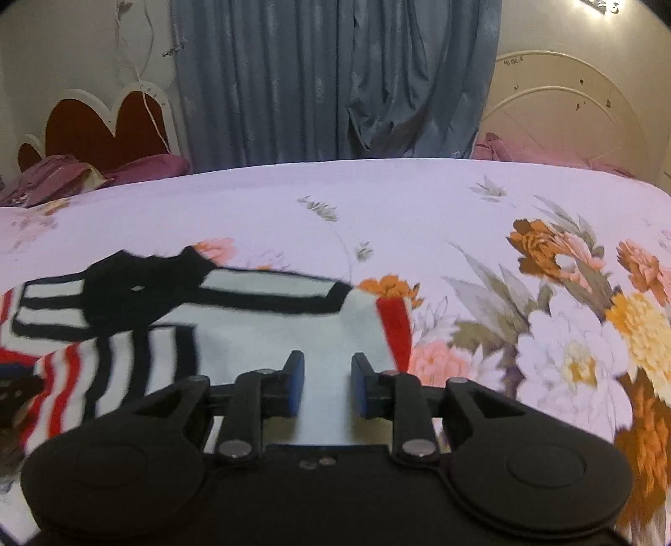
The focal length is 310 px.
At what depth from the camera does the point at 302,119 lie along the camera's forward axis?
4.143 feet

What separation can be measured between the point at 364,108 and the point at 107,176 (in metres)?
1.358

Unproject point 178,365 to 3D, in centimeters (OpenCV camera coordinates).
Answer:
(-10.3, 5.3, 18.8)

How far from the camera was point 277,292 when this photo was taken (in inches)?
9.38

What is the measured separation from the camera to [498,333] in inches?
8.10

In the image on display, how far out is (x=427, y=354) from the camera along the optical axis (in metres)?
0.199

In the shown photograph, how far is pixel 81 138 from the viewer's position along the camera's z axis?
1208 millimetres

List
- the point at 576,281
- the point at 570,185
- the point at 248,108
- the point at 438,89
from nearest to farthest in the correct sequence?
the point at 576,281 → the point at 570,185 → the point at 438,89 → the point at 248,108

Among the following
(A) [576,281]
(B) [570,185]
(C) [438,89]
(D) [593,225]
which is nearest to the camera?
(A) [576,281]

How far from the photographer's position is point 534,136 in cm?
125.8

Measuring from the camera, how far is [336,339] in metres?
0.199

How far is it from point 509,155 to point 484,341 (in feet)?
4.662

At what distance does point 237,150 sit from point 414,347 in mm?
1427

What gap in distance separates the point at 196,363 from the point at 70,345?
5.02 inches

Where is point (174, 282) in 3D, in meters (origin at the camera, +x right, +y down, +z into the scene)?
(-0.138, -0.004, 0.251)

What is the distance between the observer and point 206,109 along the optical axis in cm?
120.8

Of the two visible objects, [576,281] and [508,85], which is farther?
[508,85]

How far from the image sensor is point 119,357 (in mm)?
191

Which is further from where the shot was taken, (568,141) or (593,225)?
(568,141)

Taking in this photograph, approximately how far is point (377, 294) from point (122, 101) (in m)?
1.747

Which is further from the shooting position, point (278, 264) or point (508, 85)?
point (508, 85)

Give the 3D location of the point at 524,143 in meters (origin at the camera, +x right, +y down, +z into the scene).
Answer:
(1.021, -0.757, 1.292)

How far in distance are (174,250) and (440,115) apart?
1283mm
